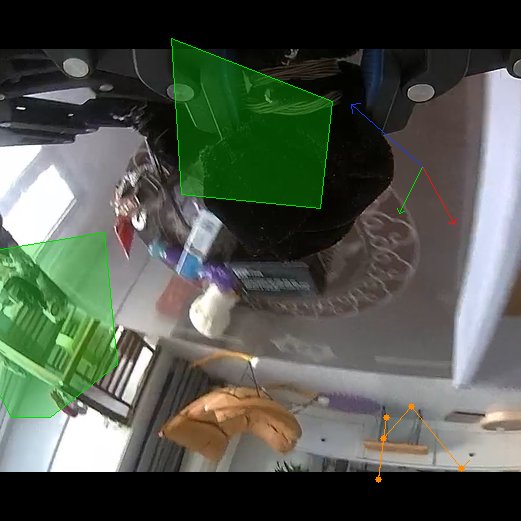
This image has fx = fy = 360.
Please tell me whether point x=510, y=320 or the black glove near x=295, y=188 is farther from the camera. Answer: point x=510, y=320
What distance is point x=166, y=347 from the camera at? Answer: Depth: 2.75 meters.
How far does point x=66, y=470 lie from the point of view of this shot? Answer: 2.48 meters or so.
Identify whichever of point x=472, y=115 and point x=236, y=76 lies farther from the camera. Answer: Point x=472, y=115 is the farther one.
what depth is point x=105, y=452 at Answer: 2.50 meters.
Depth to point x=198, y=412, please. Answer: Estimated at 2.30 meters.
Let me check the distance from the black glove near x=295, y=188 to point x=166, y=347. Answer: My estimate is 2.85 meters.
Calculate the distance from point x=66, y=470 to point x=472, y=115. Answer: roughly 3.60 meters
